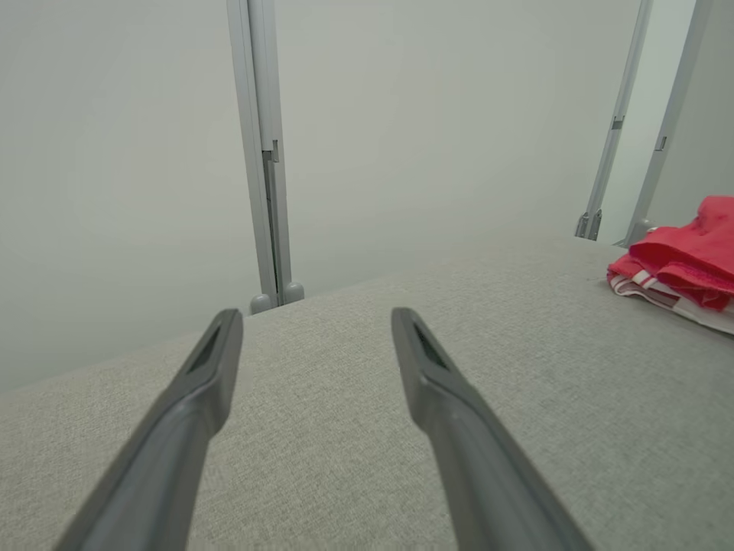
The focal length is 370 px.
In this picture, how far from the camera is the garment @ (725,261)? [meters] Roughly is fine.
roughly 0.35 m
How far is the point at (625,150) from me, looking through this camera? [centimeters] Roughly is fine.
roughly 116 cm
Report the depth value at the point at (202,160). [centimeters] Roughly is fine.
roughly 55 cm
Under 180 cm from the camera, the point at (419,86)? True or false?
true
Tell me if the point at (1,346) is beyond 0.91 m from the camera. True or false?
false
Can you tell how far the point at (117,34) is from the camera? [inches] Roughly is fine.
roughly 17 in
